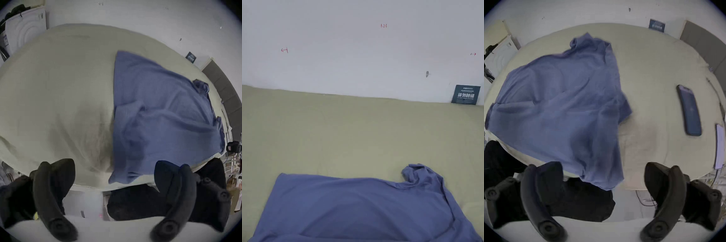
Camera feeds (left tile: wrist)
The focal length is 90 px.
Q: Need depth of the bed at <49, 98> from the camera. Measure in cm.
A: 14.6 centimetres.
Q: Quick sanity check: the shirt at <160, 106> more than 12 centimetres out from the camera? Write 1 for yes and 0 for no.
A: 1
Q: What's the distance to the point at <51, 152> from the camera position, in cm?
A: 11.8 centimetres.
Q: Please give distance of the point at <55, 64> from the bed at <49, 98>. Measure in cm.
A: 13.0 centimetres.
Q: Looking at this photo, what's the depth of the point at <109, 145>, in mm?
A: 156 millimetres.
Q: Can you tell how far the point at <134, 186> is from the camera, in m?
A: 0.173 metres.
